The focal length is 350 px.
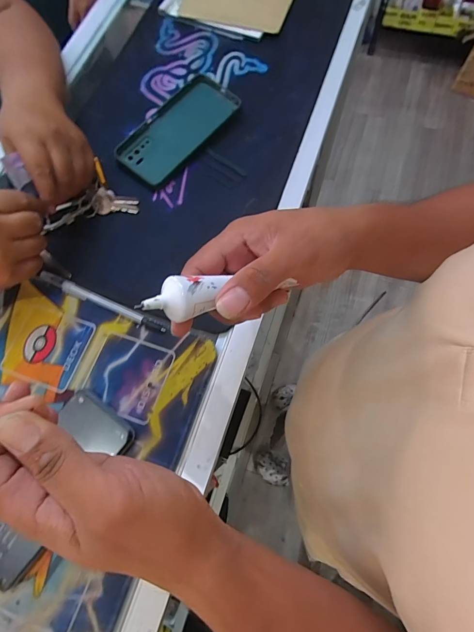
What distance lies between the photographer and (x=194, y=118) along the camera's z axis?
44.9cm

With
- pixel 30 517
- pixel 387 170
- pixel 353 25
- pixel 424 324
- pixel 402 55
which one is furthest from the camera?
pixel 402 55

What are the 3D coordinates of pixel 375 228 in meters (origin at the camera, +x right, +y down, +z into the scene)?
(0.110, -0.070, 0.276)

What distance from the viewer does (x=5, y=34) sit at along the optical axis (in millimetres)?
419

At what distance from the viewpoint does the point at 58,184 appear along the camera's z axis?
34.9 cm

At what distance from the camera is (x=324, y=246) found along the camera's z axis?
0.230 meters

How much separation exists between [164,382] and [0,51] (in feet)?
1.431

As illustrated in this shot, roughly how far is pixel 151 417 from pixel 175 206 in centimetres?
24.0

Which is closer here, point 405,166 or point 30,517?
point 30,517

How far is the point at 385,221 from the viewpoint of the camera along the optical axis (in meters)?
0.278

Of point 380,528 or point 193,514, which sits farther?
point 380,528

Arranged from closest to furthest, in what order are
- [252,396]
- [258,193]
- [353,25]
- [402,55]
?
1. [258,193]
2. [353,25]
3. [252,396]
4. [402,55]

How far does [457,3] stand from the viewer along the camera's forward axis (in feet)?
5.428

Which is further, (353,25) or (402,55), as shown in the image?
(402,55)

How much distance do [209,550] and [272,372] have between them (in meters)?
1.189

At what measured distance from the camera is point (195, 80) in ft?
1.500

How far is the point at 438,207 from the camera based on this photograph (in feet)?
1.047

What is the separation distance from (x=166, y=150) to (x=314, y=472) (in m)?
0.411

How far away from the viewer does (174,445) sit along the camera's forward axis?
329mm

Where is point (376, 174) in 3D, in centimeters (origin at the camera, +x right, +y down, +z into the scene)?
(66.8, -67.9, 167.4)

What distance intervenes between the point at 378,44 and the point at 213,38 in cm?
196.6

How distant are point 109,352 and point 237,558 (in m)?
0.226

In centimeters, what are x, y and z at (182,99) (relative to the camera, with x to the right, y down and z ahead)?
(-7.1, -28.3, 45.7)
